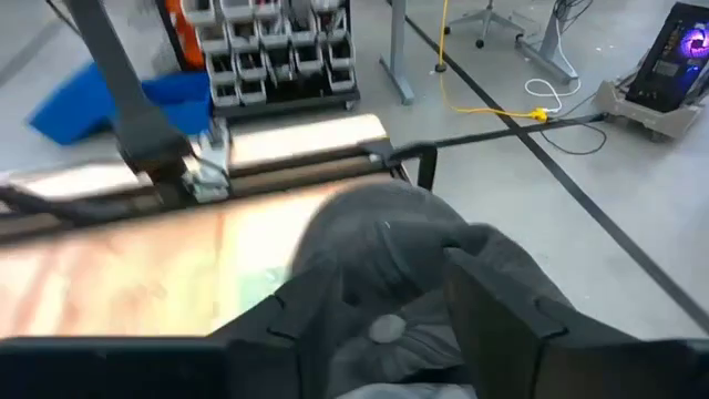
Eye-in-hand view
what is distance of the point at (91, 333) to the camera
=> 44.8cm
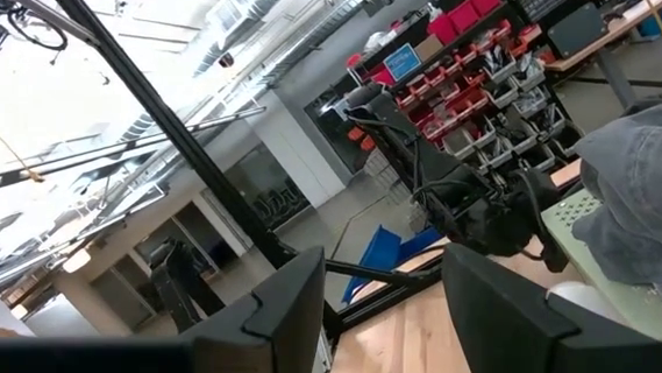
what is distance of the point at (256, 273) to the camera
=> 535.0cm
